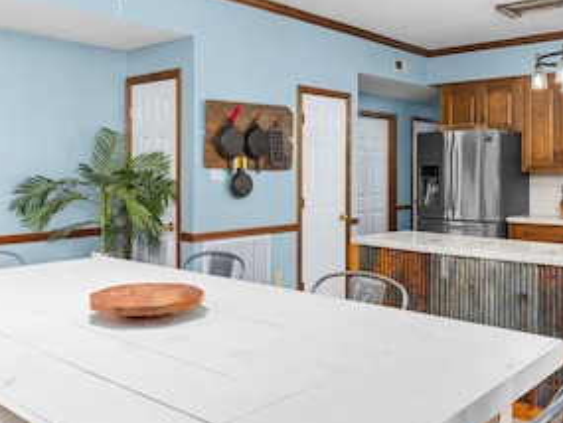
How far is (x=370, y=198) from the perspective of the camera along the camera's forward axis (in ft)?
21.3

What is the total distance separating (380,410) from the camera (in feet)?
3.74

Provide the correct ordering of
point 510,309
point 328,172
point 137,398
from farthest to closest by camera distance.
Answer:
point 328,172, point 510,309, point 137,398

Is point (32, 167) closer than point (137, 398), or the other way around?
point (137, 398)

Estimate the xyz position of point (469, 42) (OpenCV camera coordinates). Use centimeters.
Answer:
(179, -160, 556)

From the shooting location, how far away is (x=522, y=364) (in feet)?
4.50

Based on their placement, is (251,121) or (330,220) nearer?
(251,121)

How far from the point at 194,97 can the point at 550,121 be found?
3.18 metres

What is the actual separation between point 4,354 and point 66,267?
1.33 m

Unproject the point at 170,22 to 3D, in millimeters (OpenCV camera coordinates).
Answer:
(-706, -1230, 3973)

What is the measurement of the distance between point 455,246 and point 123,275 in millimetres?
1849

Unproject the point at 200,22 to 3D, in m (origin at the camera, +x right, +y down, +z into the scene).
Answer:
(-0.53, -1.28, 4.12)

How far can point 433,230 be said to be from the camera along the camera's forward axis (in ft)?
18.8

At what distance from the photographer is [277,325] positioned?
1.76m

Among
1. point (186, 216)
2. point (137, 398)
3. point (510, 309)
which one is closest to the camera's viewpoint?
point (137, 398)

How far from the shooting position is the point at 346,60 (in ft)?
17.0

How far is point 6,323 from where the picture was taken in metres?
1.84

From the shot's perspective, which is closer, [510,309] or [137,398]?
[137,398]

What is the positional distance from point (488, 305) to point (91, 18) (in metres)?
2.84

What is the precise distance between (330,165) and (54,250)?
2294mm

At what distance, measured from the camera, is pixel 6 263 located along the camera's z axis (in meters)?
4.21

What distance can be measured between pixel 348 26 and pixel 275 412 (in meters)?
4.41

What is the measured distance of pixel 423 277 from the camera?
344cm
